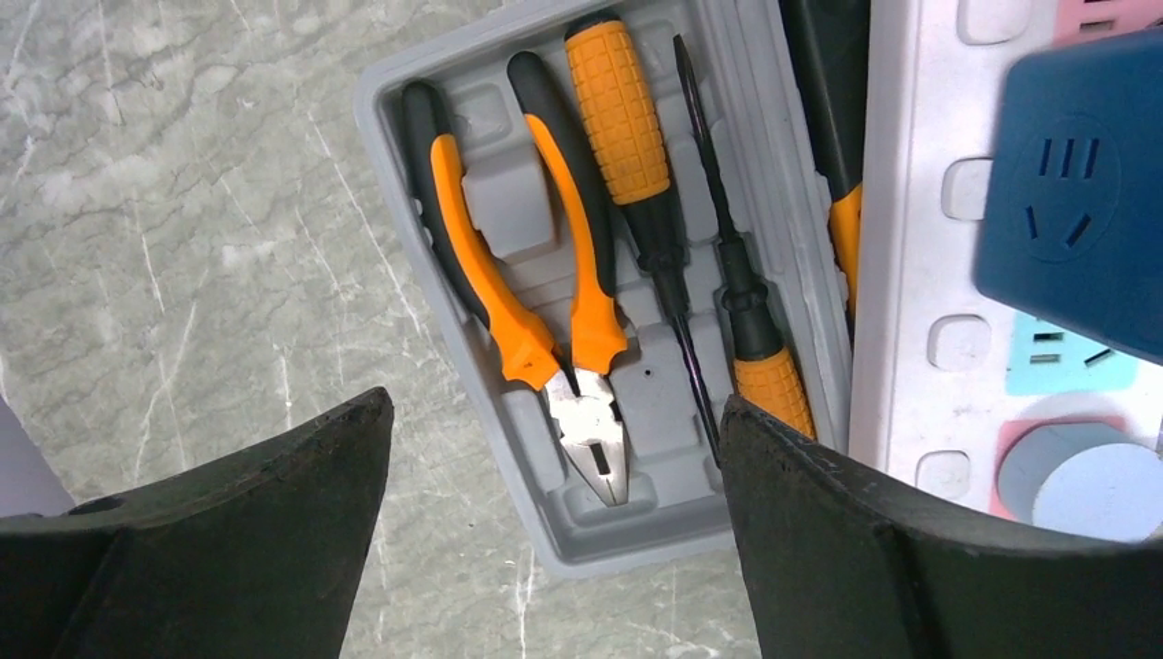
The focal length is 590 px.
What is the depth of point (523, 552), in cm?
26.4
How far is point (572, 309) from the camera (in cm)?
20.6
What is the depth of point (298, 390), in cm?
24.6
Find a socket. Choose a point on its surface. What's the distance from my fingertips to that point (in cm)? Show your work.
Where the fingertips would meet: pixel (555, 402), depth: about 14.9 cm
Socket: pixel (1059, 363), depth: about 16.3 cm
Ahead = object depth - fingertip depth = 16.3 - 14.9 = 1.4 cm
Right of the fingertips: about 14.0 cm
Down from the fingertips: about -0.9 cm
Total distance = sqrt(ahead^2 + right^2 + down^2) = sqrt(1.4^2 + 14.0^2 + (-0.9)^2) = 14.1 cm
